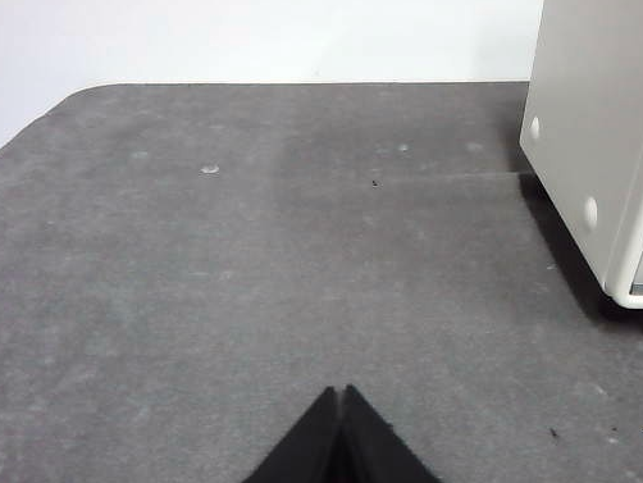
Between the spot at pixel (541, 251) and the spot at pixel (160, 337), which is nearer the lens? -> the spot at pixel (160, 337)
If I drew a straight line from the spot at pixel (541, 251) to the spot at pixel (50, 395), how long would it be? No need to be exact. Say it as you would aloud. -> thirty centimetres
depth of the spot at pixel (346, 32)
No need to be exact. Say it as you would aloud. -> sixty-nine centimetres
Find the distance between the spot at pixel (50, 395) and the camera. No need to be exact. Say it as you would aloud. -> twenty-nine centimetres
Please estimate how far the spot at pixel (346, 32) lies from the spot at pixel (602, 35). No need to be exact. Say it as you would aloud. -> forty-two centimetres
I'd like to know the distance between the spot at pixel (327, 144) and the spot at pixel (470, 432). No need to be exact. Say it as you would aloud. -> thirty-five centimetres
